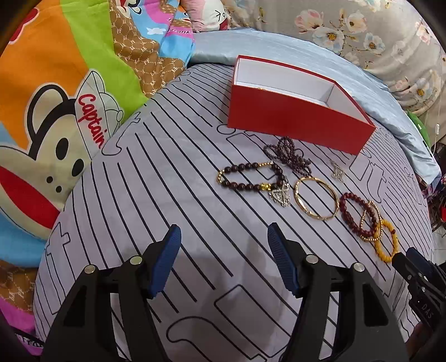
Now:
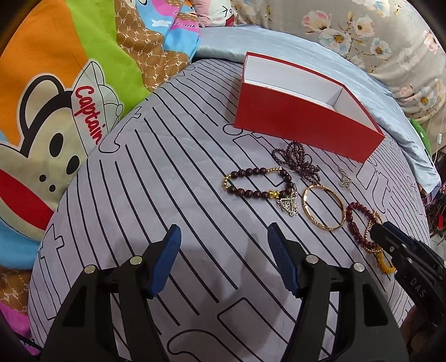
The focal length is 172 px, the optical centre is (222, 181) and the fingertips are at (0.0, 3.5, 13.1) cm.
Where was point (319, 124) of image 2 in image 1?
[309, 120]
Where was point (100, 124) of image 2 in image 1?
[102, 130]
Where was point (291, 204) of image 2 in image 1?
[282, 195]
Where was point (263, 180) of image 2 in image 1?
[255, 174]
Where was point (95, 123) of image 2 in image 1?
[97, 129]
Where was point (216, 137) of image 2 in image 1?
[210, 137]
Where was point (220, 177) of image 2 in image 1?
[215, 173]
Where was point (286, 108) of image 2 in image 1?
[278, 106]
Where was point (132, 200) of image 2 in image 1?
[134, 198]
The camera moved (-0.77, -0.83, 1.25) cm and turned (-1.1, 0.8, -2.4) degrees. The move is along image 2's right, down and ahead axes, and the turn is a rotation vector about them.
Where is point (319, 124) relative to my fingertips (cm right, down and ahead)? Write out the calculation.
In image 1: (309, 120)
Lens distortion: too large to triangulate
Estimated depth ~ 18.2 cm
Right of the camera ~ 12.1 cm
Down from the camera ~ -7.1 cm
From the fingertips = (right, down, depth) - fingertips = (12.1, -7.1, 18.2) - (0.0, 3.5, 13.1) = (12.1, -10.6, 5.1) cm
Between the fingers? no
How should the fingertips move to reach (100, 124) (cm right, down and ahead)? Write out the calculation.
In image 1: (102, 130)
Lens distortion: too large to triangulate
Estimated depth ~ 18.2 cm
Right of the camera ~ -16.8 cm
Down from the camera ~ -7.7 cm
From the fingertips = (right, down, depth) - fingertips = (-16.8, -7.7, 18.2) - (0.0, 3.5, 13.1) = (-16.8, -11.2, 5.1) cm
Between the fingers? no
